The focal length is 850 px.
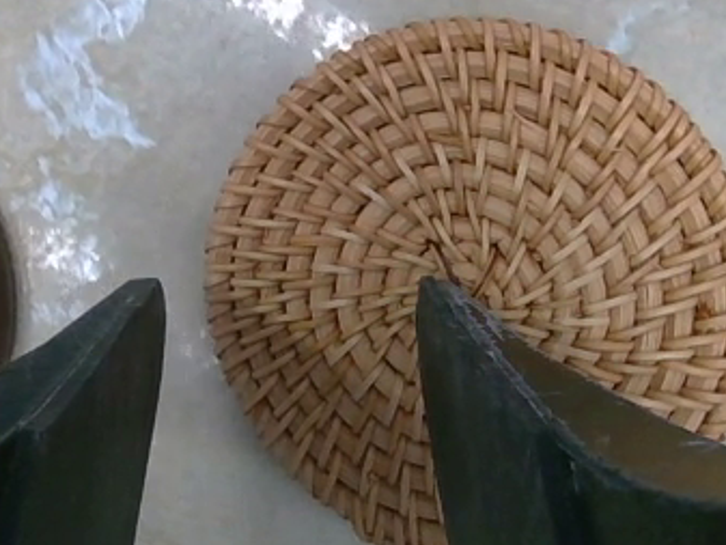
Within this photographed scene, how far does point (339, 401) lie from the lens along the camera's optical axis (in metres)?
0.160

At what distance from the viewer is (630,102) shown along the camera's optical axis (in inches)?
5.74

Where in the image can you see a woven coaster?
[483, 283]

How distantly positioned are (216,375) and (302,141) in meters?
0.051

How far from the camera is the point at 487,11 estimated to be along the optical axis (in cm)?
15.3

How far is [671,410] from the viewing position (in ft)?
0.496

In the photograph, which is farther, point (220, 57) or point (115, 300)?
point (220, 57)

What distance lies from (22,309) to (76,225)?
2.2 centimetres

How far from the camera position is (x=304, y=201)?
0.512 feet

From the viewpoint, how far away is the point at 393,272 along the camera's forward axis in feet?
0.510

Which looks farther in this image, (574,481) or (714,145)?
(714,145)

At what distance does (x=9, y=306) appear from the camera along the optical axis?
17.4cm

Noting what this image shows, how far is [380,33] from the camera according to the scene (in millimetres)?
153

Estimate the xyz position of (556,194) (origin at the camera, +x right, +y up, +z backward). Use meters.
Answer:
(0.033, 0.014, -0.149)

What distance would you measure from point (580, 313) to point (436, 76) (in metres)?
0.048

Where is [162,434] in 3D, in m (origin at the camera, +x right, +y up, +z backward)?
(-0.041, -0.033, -0.175)

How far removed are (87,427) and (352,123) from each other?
78mm

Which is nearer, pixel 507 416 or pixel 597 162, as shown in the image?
pixel 507 416
